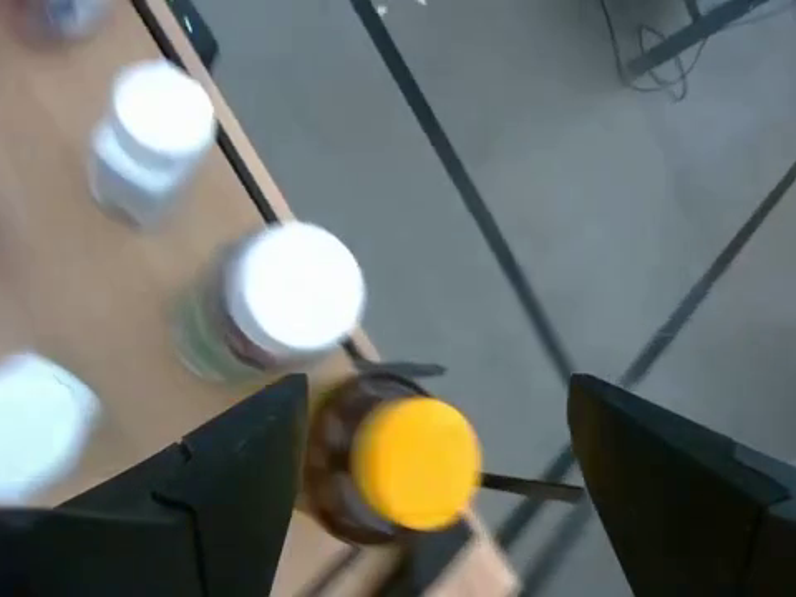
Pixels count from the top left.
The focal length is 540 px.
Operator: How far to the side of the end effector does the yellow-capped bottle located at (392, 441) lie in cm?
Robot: left 1.1 centimeters
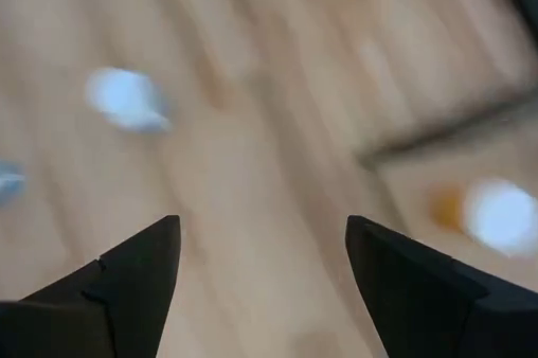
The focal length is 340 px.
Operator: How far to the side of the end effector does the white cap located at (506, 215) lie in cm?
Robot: right 17.3 centimeters
